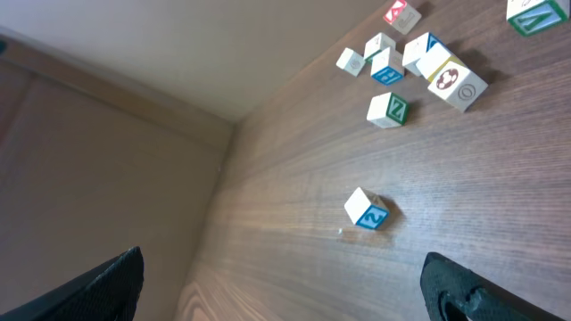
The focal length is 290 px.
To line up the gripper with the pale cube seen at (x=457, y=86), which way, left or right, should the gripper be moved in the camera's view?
Right
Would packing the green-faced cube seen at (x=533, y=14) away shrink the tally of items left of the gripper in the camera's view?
No
